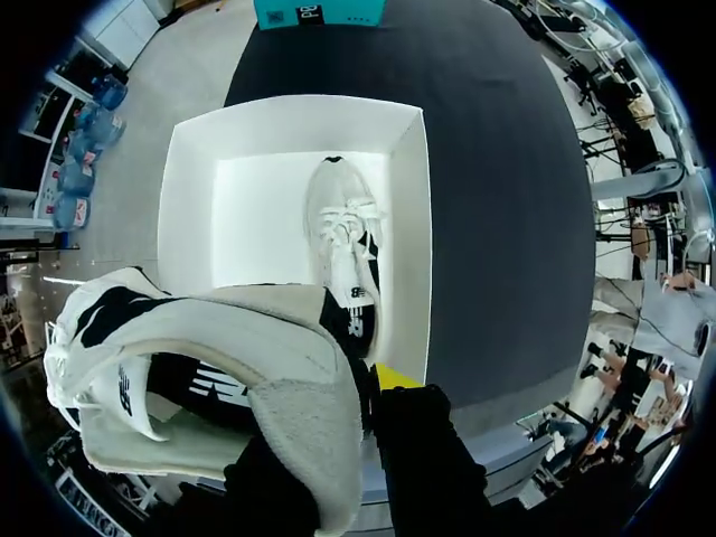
What's the depth to the spot at pixel (378, 320)? (in centimeters)
Answer: 28.6 centimeters.
Now find how far the spot at pixel (490, 264) is from the spot at pixel (383, 243). (in centimeters)
Answer: 21.3 centimeters.
How far back from the lens is the spot at pixel (286, 365)? (in centimeters)
Answer: 6.9 centimeters.
Which of these is closer to the viewer: the spot at pixel (247, 215) or the spot at pixel (516, 305)?
Answer: The spot at pixel (247, 215).
Is the gap between the camera and the spot at pixel (356, 91) smaller than 18 centimeters? Write 1 for yes and 0 for no.
Answer: 0
How far apart are the spot at pixel (286, 365) and the spot at pixel (516, 305) in real space, point to point? (in centimeters)
Answer: 48.9 centimeters.
From where this photo was taken, how far away is the spot at pixel (490, 264)? (in centimeters)
Answer: 39.0 centimeters.
what is distance of the spot at pixel (383, 243) to the camera
(in centimeters)
Answer: 36.2 centimeters.
